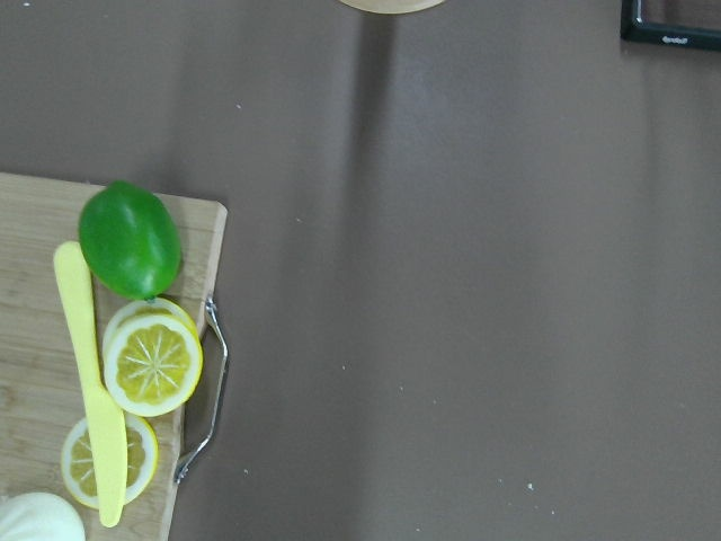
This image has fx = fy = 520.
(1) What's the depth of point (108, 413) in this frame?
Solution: roughly 30.5 centimetres
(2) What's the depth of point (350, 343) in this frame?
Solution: roughly 33.6 centimetres
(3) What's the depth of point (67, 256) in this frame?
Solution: roughly 32.9 centimetres
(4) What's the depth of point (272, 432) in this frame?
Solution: roughly 32.8 centimetres
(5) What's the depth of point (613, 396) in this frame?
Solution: roughly 32.5 centimetres
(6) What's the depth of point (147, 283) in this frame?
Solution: roughly 29.6 centimetres
